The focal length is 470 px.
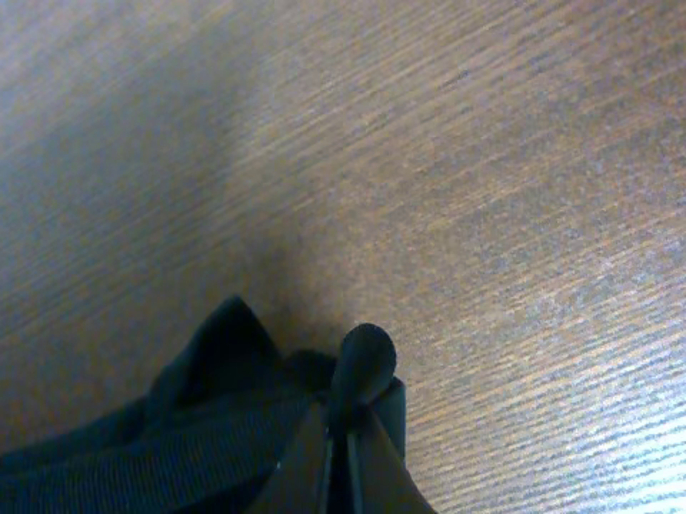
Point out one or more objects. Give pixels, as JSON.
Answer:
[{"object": "pinched cloth", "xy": [229, 407]}]

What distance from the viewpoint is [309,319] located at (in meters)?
0.189

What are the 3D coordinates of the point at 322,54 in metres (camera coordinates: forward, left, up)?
(0.206, 0.009, 0.090)

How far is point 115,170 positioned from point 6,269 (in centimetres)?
7.9

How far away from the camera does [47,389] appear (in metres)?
0.218

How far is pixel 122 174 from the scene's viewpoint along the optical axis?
0.226 meters

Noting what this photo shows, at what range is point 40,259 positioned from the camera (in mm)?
232

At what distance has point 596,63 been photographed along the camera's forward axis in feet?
0.572

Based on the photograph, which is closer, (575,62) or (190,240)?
(575,62)

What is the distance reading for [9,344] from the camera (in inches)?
9.01

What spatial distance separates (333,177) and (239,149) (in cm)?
4.8

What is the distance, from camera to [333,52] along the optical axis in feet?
0.672

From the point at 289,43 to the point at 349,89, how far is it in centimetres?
3.9

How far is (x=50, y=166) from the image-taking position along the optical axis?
0.239 metres

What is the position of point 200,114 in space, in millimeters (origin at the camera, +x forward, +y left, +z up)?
(219, 67, 67)

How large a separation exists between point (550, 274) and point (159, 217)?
17.0 centimetres

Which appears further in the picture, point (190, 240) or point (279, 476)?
point (190, 240)

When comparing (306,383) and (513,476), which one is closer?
(513,476)
